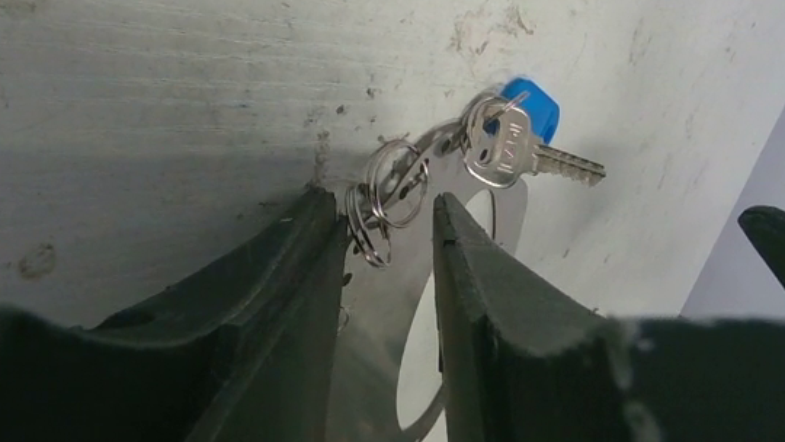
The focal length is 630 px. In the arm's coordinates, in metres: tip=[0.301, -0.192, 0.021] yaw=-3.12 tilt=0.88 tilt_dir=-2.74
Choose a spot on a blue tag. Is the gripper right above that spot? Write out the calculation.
Blue tag: pixel (538, 105)
Where the gripper would land: (344, 178)
Offset right in the picture: about 0.082 m
Offset up in the picture: about -0.014 m (as if seen from straight overhead; perspective puts the point's pixel above the landing spot)
Picture right, in the arm's axes = (cos(yaw), sin(yaw)) = (cos(-3.12), sin(-3.12)) = (-1.000, -0.022)
Picture up, in the arm's axes = (-sin(yaw), cos(yaw)) = (0.022, -1.000)
Move = offset right * picture right + offset up * picture up = 0.082 * (-1.000, -0.022) + (-0.014) * (0.022, -1.000) = (-0.082, 0.012) m
Goal = tip + move = (0.301, -0.192) + (-0.082, 0.012) = (0.219, -0.180) m
Distance to move = sqrt((-0.082)^2 + 0.012^2) = 0.083 m
Lined up (within 0.02 m)? 0.083 >= 0.02, so no
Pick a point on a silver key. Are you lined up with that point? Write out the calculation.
Silver key: pixel (509, 153)
Where the gripper would land: (344, 178)
Offset right in the picture: about 0.058 m
Offset up in the picture: about -0.017 m (as if seen from straight overhead; perspective puts the point's pixel above the landing spot)
Picture right, in the arm's axes = (cos(yaw), sin(yaw)) = (cos(-3.12), sin(-3.12)) = (-1.000, -0.022)
Picture up, in the arm's axes = (-sin(yaw), cos(yaw)) = (0.022, -1.000)
Move = offset right * picture right + offset up * picture up = 0.058 * (-1.000, -0.022) + (-0.017) * (0.022, -1.000) = (-0.058, 0.016) m
Goal = tip + move = (0.301, -0.192) + (-0.058, 0.016) = (0.243, -0.176) m
Distance to move = sqrt((-0.058)^2 + 0.016^2) = 0.060 m
Lined up (within 0.02 m)? 0.060 >= 0.02, so no
